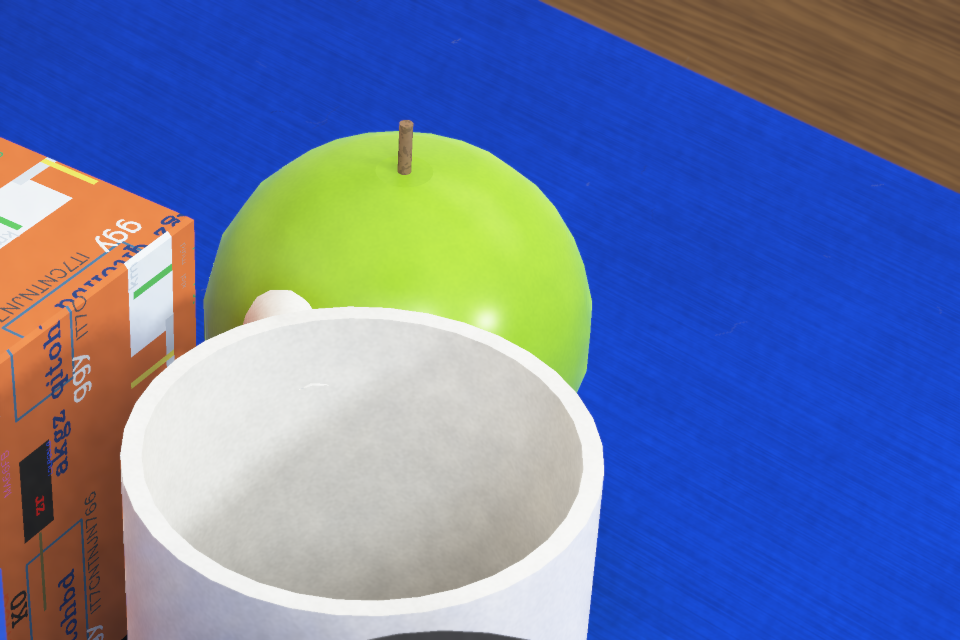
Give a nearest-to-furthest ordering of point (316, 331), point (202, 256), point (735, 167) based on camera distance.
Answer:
point (316, 331) → point (202, 256) → point (735, 167)

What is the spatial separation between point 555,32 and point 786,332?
129 millimetres

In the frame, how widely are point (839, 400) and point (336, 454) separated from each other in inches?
5.86

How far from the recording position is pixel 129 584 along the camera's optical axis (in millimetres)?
376

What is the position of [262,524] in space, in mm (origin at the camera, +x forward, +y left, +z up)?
(419, 35, -33)

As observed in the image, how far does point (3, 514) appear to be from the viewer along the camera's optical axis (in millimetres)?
413

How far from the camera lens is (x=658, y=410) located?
523 millimetres

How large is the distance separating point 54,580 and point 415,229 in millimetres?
87

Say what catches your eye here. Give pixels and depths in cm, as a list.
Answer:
- mug (358, 483): 42.0 cm

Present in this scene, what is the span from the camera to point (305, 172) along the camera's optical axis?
47.1 cm

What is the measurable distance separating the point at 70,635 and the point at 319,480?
59 mm

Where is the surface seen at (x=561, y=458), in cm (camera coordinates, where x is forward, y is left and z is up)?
(39.0, -1.2, -2.1)

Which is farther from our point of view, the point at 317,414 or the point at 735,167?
the point at 735,167

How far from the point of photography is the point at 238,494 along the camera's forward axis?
41.2cm

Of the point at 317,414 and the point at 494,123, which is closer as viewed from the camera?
the point at 317,414

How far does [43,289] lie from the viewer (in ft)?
1.350

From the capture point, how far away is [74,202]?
1.415 feet

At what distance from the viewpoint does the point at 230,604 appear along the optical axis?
351mm
